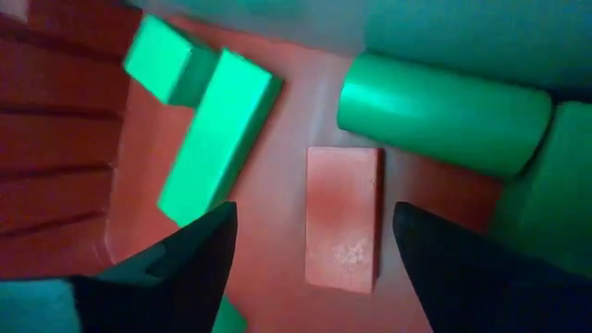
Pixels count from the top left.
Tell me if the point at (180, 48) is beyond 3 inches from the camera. Yes.
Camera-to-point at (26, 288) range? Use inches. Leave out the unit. 1.3
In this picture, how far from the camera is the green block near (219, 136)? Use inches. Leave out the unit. 5.7
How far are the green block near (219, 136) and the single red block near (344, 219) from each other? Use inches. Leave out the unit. 2.8
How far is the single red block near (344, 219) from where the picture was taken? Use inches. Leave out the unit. 4.8
